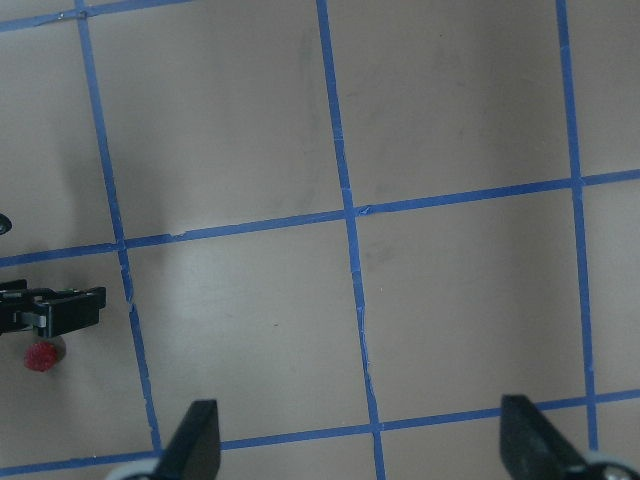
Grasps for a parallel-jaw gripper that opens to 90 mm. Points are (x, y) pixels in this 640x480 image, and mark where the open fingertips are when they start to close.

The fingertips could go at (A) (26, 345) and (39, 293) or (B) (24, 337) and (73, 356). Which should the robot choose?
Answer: B

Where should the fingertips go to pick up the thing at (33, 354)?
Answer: [[34, 333], [61, 373]]

